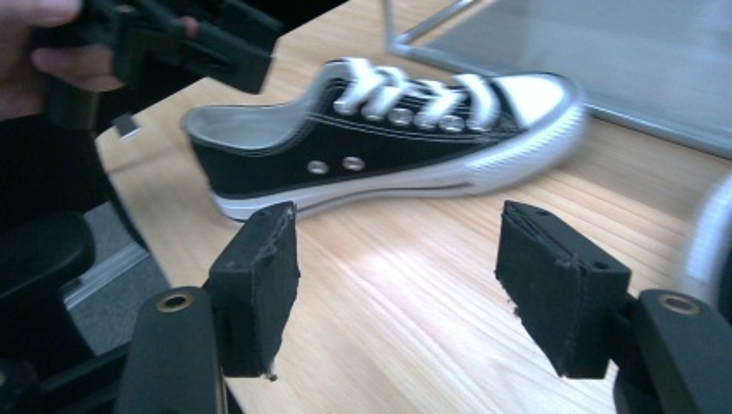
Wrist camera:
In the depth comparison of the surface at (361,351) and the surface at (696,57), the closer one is the surface at (361,351).
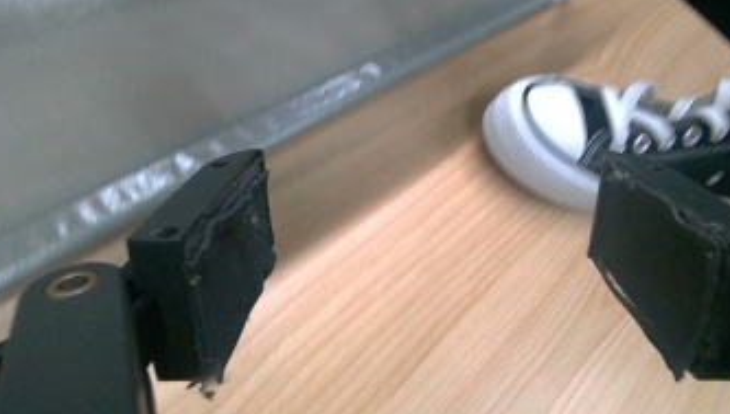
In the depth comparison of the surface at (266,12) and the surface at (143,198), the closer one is the surface at (143,198).
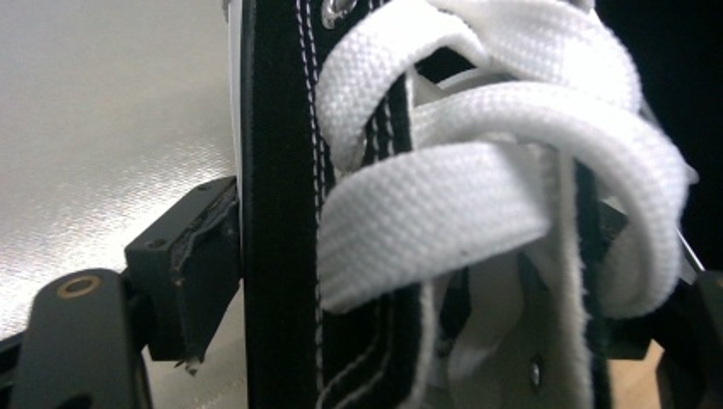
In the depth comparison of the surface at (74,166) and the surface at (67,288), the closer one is the surface at (67,288).
